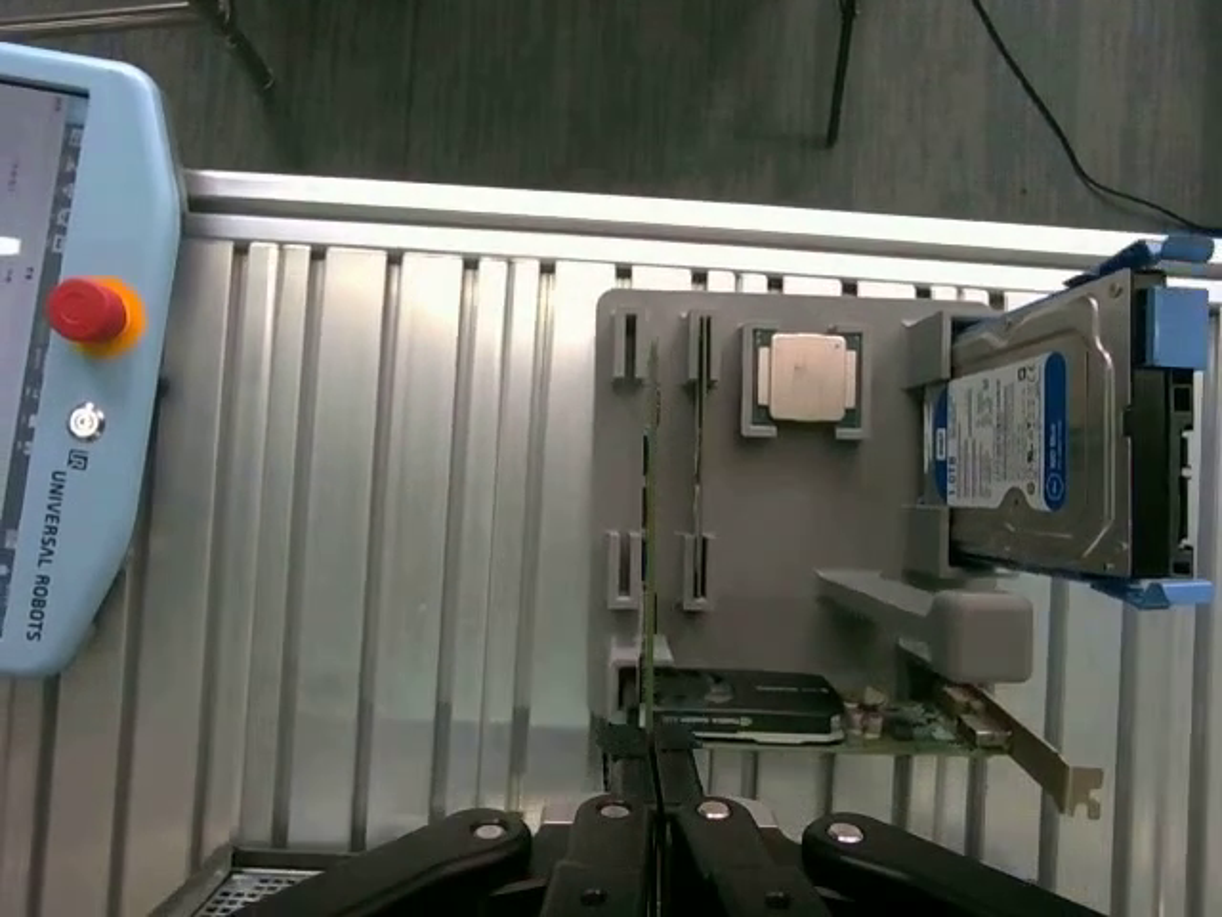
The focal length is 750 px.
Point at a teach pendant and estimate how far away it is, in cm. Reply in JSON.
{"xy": [58, 365], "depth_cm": 35.0}
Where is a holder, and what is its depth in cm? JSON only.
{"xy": [802, 633], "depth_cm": 38.2}
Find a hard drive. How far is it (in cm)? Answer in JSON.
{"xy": [1041, 440], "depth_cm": 28.4}
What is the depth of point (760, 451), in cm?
38.3
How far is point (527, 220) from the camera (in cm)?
39.5
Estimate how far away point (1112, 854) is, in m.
0.39
